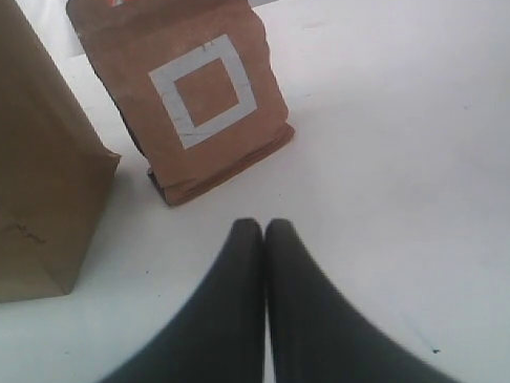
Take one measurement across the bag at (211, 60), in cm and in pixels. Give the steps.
Physical span ≈ 12.6 cm
Edges: (117, 104), (264, 36)
Apparent span = √((264 - 117)² + (104 - 36)²) = 162 px
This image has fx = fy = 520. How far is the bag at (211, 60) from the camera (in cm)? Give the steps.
Distance = focal length × physical span / apparent span = 520 × 12.6 / 162 = 40.4 cm
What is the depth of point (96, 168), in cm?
44.9
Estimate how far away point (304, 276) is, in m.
0.10
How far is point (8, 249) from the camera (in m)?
0.35
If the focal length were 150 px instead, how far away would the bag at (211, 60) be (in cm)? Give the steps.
Distance = focal length × physical span / apparent span = 150 × 12.6 / 162 = 11.7 cm
